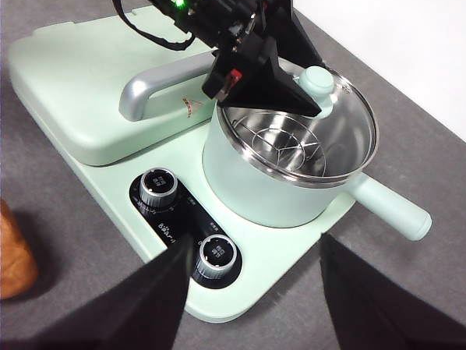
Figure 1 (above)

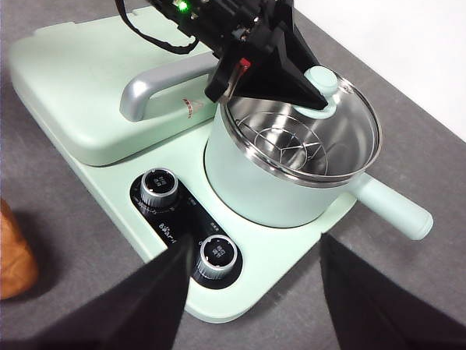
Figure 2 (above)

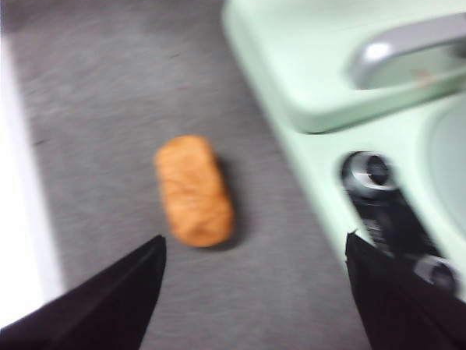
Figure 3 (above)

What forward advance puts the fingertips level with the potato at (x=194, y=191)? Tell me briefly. 140 mm.
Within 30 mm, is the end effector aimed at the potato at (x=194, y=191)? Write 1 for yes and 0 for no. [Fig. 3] 0
